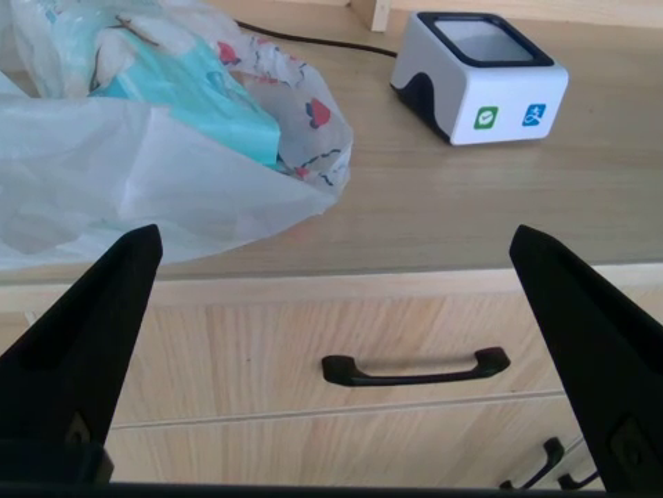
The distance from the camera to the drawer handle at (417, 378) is 0.304 metres.
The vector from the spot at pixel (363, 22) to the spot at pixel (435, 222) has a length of 0.384 metres.
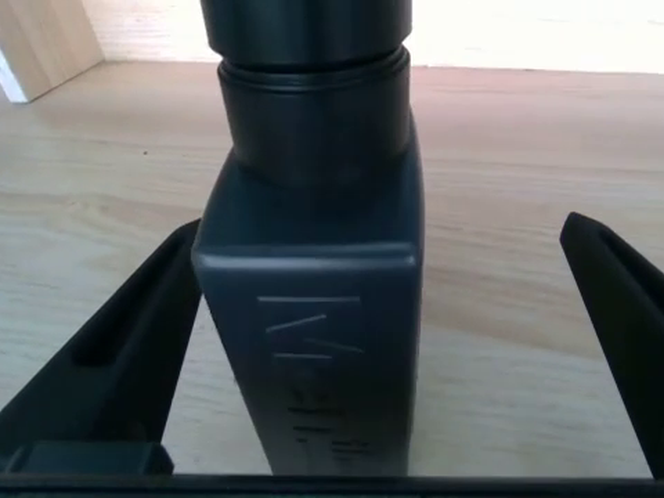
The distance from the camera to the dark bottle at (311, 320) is 0.076 metres.
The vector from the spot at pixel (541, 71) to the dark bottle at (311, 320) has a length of 0.376 metres.
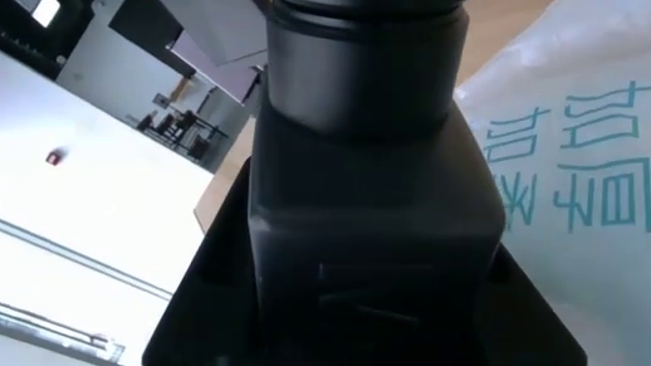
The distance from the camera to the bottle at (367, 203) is 0.059 metres.
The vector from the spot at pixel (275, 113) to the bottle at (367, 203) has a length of 0.025 metres.
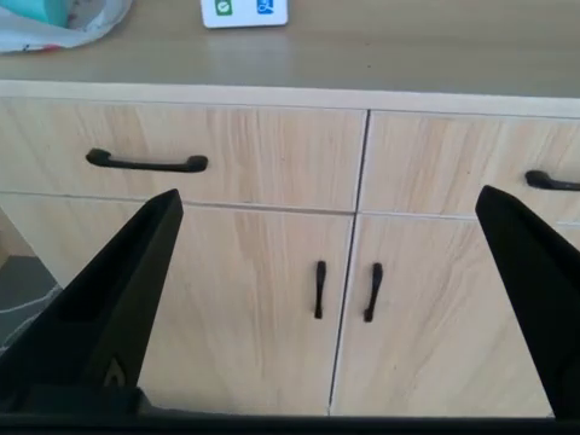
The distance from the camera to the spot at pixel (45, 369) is 0.066 metres.
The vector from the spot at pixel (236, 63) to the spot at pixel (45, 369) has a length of 0.383 metres.
